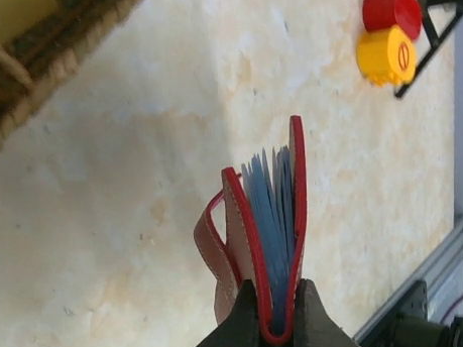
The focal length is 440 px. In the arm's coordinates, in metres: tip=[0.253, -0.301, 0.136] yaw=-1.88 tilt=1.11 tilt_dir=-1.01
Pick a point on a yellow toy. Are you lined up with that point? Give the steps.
Yellow toy: pixel (385, 46)
Spot straight below the gripper: (94, 254)
Error right in the image ≈ 0.256 m
Error up in the image ≈ 0.155 m
Image right, in the arm's axes = (cos(yaw), sin(yaw)) = (cos(-1.88), sin(-1.88)) = (-0.304, -0.953)
Image up, in the arm's axes = (-sin(yaw), cos(yaw)) = (0.953, -0.304)
Move = error right × image right + error up × image up = 0.256 × (-0.304, -0.953) + 0.155 × (0.953, -0.304) = (0.070, -0.291) m
Target = tip + move = (0.253, -0.301) + (0.070, -0.291) = (0.323, -0.592) m
Length of the move = √(0.070² + (-0.291)²) = 0.299 m
Lined up (within 0.02 m)? 0.299 ≥ 0.02, so no
